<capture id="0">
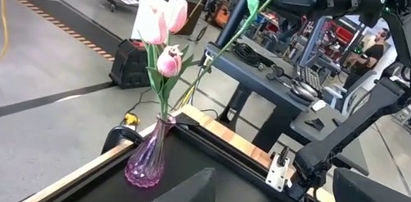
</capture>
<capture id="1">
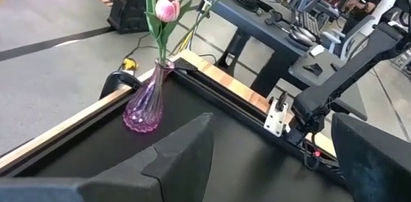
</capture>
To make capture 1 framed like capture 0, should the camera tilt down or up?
up

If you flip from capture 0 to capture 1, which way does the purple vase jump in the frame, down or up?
up

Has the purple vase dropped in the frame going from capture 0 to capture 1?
no

